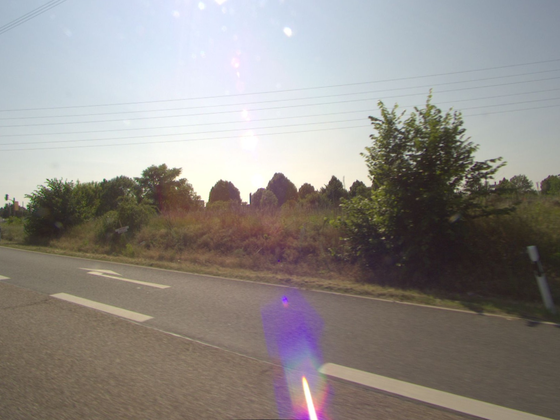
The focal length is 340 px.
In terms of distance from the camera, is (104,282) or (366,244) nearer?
(104,282)

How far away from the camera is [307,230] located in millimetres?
12528

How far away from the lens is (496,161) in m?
9.15

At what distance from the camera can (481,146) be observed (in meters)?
9.64

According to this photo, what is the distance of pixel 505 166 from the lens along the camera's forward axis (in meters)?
7.99

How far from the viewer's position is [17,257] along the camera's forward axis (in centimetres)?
1306

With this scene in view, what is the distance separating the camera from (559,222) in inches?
351

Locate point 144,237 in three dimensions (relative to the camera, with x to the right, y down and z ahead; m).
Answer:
(-6.61, 1.29, 16.49)

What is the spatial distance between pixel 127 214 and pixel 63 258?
6787 mm

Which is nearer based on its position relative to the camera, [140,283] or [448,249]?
[140,283]

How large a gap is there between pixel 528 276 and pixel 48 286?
10736 mm

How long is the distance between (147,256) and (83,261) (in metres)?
2.83

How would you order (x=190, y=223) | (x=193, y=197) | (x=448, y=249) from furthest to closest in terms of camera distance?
(x=193, y=197) → (x=190, y=223) → (x=448, y=249)

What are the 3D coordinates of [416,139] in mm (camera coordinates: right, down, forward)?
(3976, -1978, 10225)

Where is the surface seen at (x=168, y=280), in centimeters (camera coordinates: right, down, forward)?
(-277, 167, 838)

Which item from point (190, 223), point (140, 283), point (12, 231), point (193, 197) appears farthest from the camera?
point (193, 197)

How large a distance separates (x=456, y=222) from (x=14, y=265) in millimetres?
13269

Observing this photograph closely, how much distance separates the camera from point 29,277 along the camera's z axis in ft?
27.8

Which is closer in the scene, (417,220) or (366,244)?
(417,220)

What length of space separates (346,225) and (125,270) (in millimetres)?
6629

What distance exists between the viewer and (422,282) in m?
8.26

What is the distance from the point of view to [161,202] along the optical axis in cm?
6158

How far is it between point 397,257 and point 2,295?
8.97 meters
